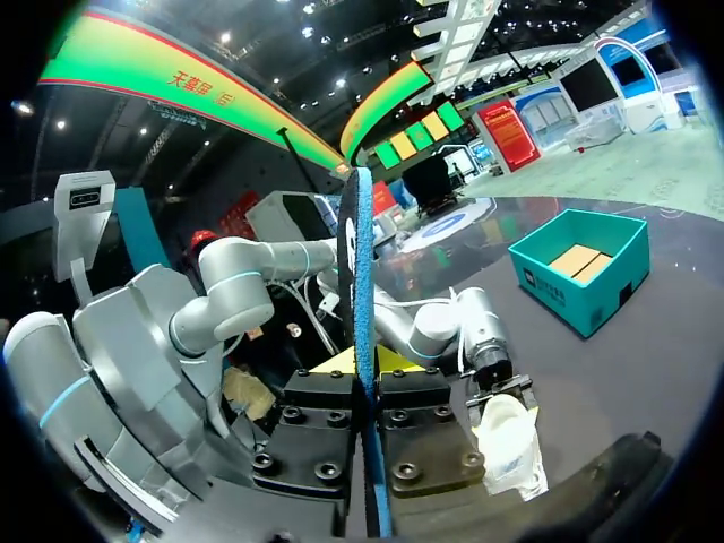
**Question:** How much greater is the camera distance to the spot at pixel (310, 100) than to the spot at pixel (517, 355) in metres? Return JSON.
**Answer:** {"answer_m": 5.80}

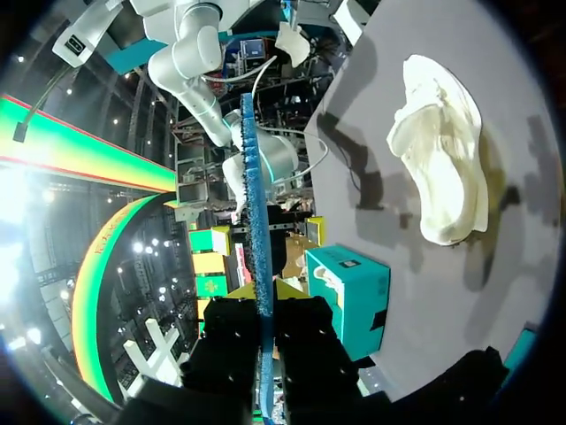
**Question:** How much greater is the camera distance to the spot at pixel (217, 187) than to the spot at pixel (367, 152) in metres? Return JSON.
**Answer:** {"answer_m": 2.13}

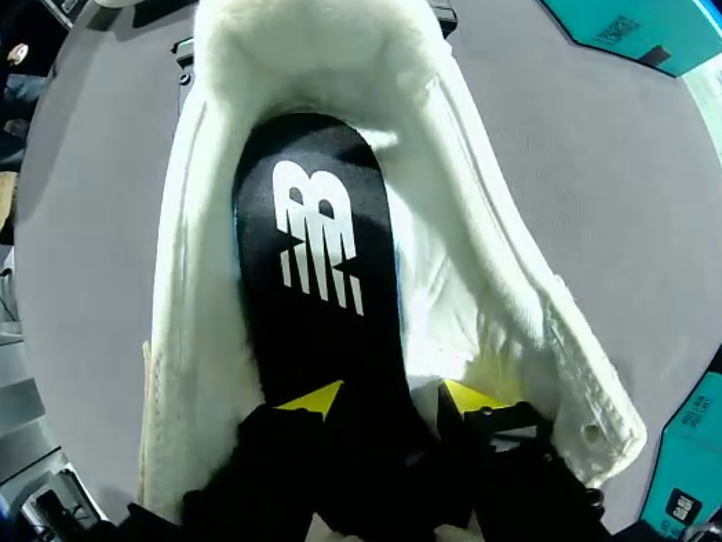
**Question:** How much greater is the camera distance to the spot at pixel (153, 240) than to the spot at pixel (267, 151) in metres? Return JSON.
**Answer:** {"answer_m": 0.05}

